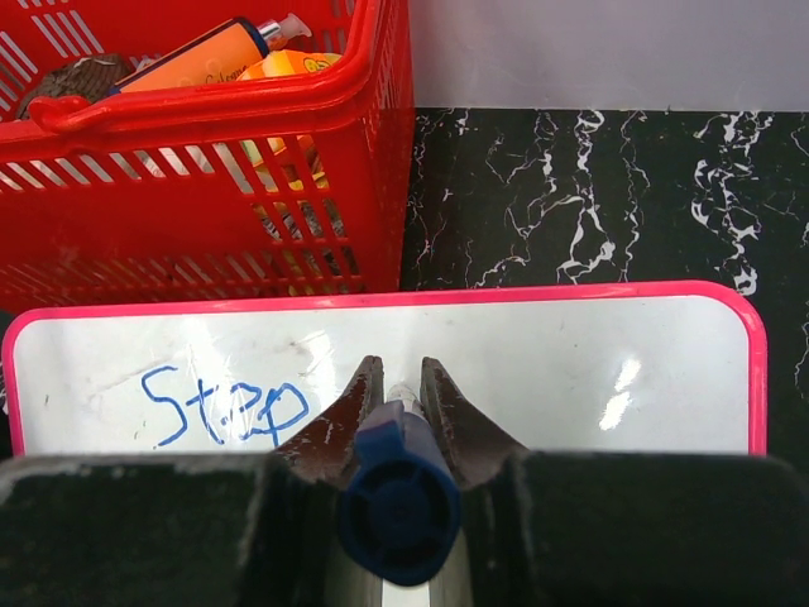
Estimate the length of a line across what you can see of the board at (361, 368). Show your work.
Physical size ≈ 34.2 cm
Opposite edges: (13, 369), (766, 367)
Size in the image = √((766 - 13)² + (369 - 367)²) = 753 px
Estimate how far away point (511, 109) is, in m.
0.539
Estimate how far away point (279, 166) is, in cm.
26.6
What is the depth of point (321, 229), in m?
0.333
